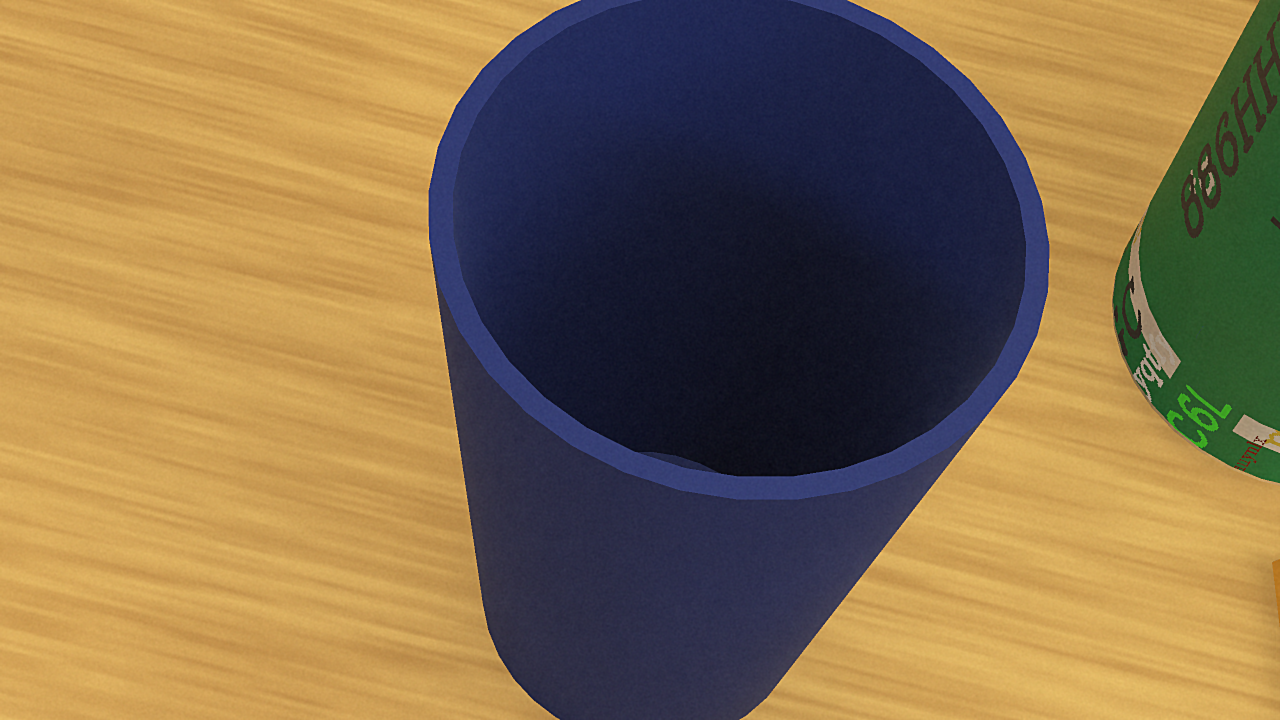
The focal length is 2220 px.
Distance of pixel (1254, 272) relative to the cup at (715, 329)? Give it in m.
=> 0.087
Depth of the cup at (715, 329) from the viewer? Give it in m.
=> 0.354
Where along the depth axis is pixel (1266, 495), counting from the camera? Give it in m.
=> 0.397
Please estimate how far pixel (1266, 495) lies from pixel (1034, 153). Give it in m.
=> 0.080
